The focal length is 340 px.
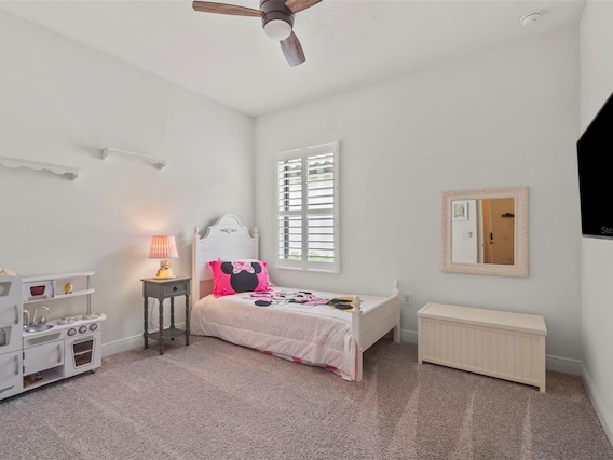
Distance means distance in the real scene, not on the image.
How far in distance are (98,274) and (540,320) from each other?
12.6 ft

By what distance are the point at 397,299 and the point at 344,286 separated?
0.70 meters

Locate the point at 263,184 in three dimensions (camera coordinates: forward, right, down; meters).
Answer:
(4.78, -0.60, -0.64)

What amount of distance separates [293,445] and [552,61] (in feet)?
11.6

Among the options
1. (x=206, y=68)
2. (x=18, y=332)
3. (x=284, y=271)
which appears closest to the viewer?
(x=18, y=332)

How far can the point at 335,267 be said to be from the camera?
4097 mm

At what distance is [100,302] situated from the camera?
10.3ft

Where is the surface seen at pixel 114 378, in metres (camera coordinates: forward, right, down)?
(2.69, -1.54, 1.19)

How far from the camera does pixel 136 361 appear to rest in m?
3.05

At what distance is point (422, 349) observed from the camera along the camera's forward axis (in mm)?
3016

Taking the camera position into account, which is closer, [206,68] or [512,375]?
[512,375]

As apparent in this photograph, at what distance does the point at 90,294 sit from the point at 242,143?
267 centimetres

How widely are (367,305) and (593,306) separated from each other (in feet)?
5.39

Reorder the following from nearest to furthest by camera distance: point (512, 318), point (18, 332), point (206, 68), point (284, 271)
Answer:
point (18, 332)
point (512, 318)
point (206, 68)
point (284, 271)

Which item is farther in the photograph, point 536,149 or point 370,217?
point 370,217

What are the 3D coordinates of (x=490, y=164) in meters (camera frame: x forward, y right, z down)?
(3.19, 1.69, -0.60)

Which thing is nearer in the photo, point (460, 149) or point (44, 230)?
point (44, 230)

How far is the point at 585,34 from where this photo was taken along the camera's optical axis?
2638 mm

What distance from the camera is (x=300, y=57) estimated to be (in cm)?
261

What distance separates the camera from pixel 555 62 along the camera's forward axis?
2931 millimetres

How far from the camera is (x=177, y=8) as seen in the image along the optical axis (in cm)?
250

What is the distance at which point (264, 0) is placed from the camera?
2098 millimetres

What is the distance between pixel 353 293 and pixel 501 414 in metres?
1.93
